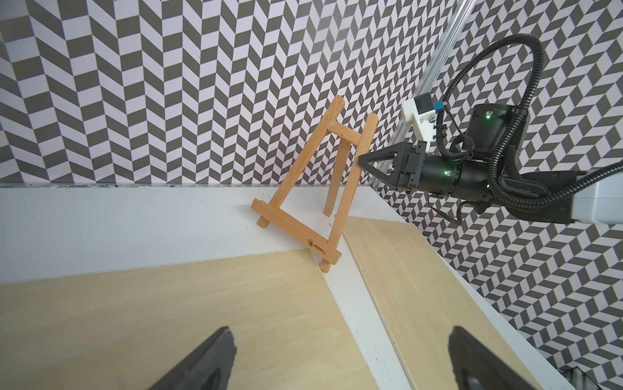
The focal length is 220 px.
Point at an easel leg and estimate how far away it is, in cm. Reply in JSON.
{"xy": [334, 110], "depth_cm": 40.9}
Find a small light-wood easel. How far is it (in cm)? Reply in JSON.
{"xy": [325, 247], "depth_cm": 37.8}
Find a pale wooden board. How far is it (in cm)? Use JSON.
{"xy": [96, 331], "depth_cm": 23.6}
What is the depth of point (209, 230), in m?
0.400
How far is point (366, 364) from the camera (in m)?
0.319
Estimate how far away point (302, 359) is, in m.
0.293
